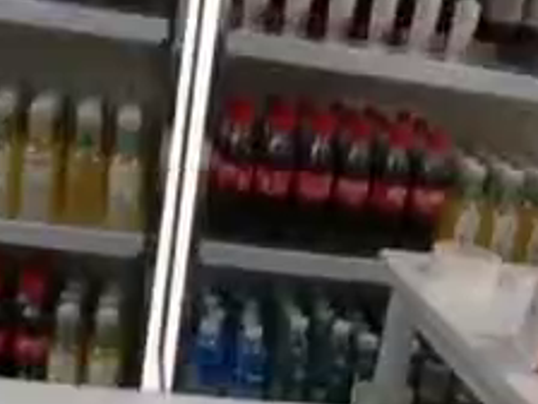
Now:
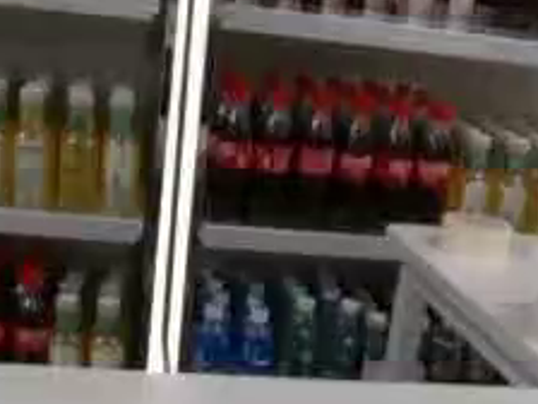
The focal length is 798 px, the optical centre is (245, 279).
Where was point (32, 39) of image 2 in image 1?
[44, 57]
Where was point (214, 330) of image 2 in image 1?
[209, 345]
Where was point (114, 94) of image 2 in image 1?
[121, 113]
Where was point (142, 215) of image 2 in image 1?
[143, 230]
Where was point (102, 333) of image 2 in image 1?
[100, 343]
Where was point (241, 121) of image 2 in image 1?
[243, 143]
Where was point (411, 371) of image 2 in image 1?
[400, 393]
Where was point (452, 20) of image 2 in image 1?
[451, 53]
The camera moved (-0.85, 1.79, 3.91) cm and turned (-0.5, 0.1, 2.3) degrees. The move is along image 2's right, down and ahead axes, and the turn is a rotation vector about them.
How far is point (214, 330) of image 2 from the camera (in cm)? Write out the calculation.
Same point in image 1: (209, 345)
Lens distortion: small
Corrected for the turn = (209, 345) rotated by (0.5, -0.1, -2.3) degrees = (210, 339)
Parallax in y = 339 − 330 = 9 px, too small to triangulate
Estimated depth ≈ 138.7 cm
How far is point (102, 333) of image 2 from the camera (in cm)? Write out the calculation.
Same point in image 1: (100, 343)
Lens distortion: small
Corrected for the turn = (100, 343) rotated by (0.5, -0.1, -2.3) degrees = (101, 342)
Parallax in y = 342 − 333 = 9 px, too small to triangulate
Estimated depth ≈ 137.8 cm
